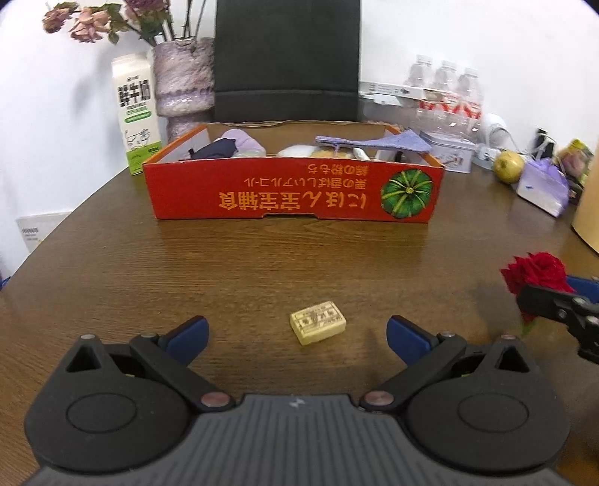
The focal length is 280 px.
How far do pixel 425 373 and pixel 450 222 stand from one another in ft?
0.942

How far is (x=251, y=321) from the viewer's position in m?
0.189

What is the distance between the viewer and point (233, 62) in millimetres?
395

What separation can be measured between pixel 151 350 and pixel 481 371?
0.345 ft

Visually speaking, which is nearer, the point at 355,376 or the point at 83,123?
the point at 355,376

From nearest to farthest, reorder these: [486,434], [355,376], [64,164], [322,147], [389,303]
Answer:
[486,434]
[355,376]
[389,303]
[322,147]
[64,164]

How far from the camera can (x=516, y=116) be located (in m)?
0.495

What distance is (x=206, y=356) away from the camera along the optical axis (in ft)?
0.535

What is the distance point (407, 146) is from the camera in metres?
0.304

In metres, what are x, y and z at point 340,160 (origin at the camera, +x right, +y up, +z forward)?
(0.041, 0.085, 0.258)

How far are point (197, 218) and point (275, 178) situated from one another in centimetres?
10.4

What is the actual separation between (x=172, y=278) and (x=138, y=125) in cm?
35.8

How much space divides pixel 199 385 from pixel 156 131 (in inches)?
19.97

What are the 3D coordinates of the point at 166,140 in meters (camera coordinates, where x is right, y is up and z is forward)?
(-0.264, 0.220, 0.486)

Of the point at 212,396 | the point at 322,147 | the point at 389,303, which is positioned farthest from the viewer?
the point at 322,147

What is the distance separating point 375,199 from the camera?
282 millimetres

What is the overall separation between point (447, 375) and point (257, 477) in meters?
0.068

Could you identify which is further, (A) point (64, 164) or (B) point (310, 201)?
(A) point (64, 164)

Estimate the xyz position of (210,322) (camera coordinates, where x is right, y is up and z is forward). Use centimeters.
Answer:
(-6.2, -5.2, 18.8)

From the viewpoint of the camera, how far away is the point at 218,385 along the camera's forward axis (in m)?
0.147

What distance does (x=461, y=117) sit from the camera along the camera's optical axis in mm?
482

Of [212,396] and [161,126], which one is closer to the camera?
[212,396]

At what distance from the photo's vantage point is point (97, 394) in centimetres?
4.9
